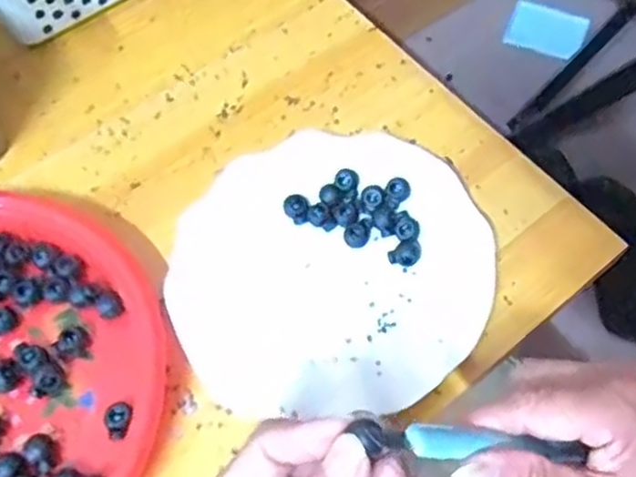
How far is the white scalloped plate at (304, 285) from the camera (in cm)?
41.4
